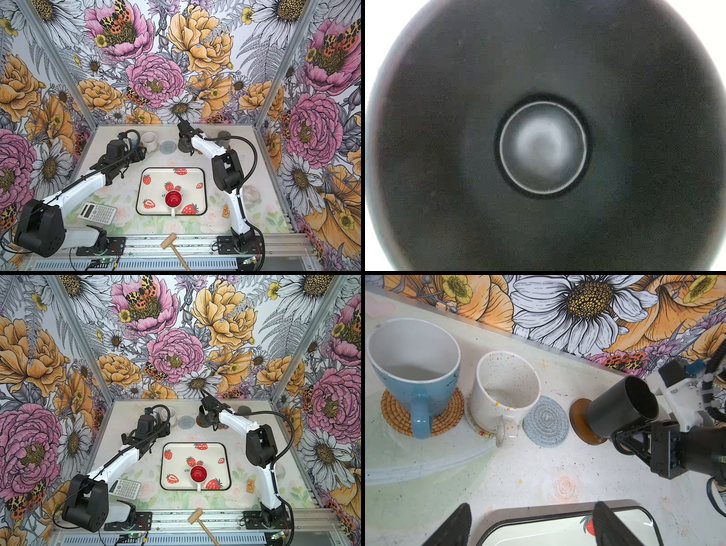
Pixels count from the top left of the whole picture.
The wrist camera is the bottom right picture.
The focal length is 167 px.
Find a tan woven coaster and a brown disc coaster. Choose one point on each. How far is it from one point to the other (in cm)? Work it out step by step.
Tan woven coaster: at (396, 415), depth ≈ 23.4 cm
Brown disc coaster: at (579, 421), depth ≈ 37.4 cm
Offset in the image plane ≈ 29.6 cm
Depth offset = 37.4 − 23.4 = 14.0 cm
Total distance = √(offset in the image plane² + depth offset²) = √(29.6² + 14.0²) = 32.7 cm
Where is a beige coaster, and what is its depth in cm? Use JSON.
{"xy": [479, 428], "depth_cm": 27.3}
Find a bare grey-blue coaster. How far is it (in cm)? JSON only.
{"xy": [546, 421], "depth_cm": 34.0}
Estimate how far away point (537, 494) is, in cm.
27.6
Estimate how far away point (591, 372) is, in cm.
49.8
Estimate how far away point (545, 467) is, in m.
0.303
